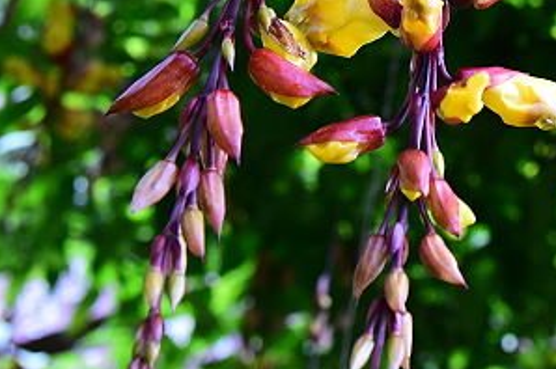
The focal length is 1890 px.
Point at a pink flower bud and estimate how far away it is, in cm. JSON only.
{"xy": [157, 86], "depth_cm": 39.0}
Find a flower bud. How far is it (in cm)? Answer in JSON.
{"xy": [422, 10], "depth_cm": 39.3}
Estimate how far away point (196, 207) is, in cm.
38.8
